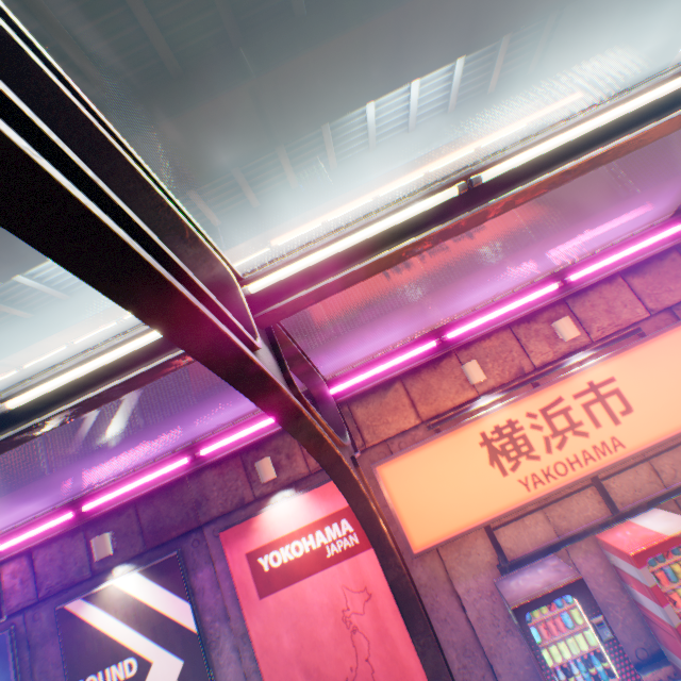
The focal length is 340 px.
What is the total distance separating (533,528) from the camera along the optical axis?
598 cm

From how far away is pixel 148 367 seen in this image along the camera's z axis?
10.4 ft

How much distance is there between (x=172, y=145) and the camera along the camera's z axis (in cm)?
906

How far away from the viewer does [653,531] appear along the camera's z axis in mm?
5062

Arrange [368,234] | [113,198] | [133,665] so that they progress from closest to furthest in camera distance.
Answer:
[113,198], [368,234], [133,665]

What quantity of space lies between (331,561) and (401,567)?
6.05 ft

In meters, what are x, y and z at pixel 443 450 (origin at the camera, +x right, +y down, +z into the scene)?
(1.88, 2.01, 6.22)

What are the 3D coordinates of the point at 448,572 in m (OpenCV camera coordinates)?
(1.90, 4.10, 6.00)

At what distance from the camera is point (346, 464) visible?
4.27 metres

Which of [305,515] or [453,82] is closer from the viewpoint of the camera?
[305,515]

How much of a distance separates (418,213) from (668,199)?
7.52m

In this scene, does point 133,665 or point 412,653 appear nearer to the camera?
point 412,653

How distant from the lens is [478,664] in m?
5.62

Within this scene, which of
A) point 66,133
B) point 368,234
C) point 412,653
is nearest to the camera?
point 66,133

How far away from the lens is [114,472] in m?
7.29

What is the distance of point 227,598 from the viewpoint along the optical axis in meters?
6.39

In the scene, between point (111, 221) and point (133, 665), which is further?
point (133, 665)

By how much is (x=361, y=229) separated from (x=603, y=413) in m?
5.72

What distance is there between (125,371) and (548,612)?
6.49 m

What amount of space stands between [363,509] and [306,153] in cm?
1266

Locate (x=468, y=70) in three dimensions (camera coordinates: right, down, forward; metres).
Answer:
(4.84, -10.17, 12.84)

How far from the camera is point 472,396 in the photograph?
6.61 m

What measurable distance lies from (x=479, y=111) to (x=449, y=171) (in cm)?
240
